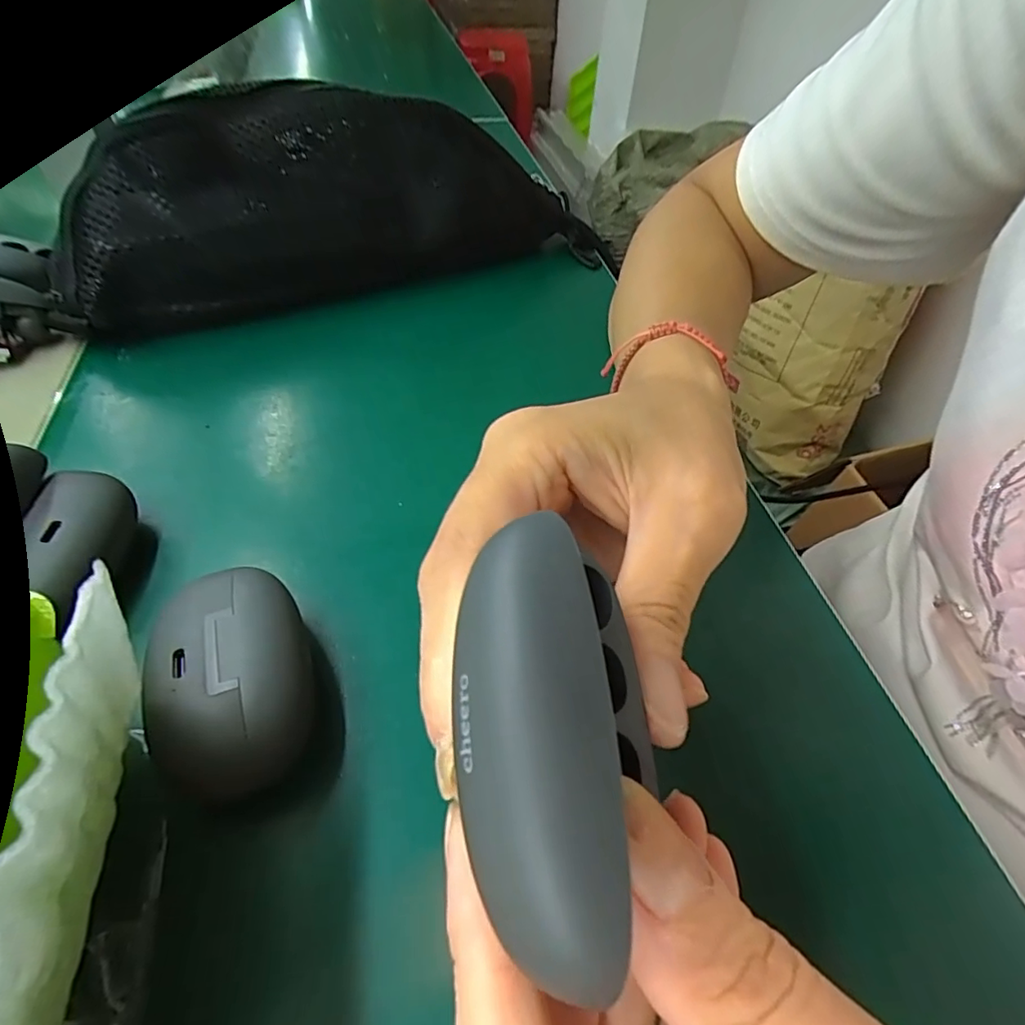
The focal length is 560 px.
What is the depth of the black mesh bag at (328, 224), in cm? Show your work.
Edges: (51, 282), (564, 200)
Physical size ~ 29.5 cm
Size in pixels = sqrt((564 - 51)**2 + (282 - 200)**2) = 520 px
Depth = focal length * physical size / size in pixels = 560 * 29.5 / 520 = 31.8 cm
